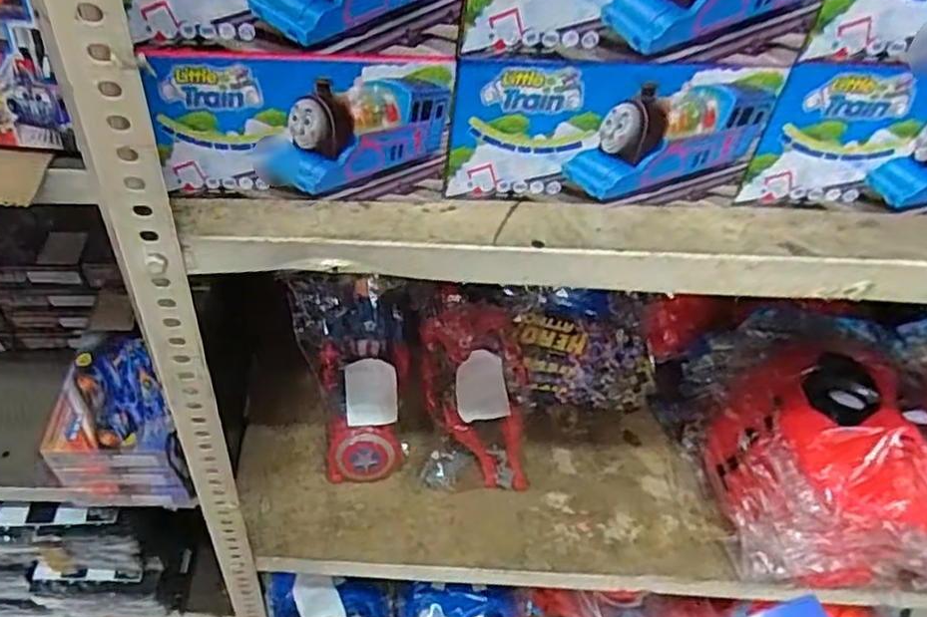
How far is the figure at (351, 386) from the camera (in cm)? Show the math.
Edges: (335, 274), (383, 479)
True span ≈ 22.8 cm
Apparent span = √((383 − 335)² + (479 − 274)²) = 211 px
Focal length ≈ 700 px
Depth = focal length × true span / apparent span = 700 × 22.8 / 211 = 75.6 cm
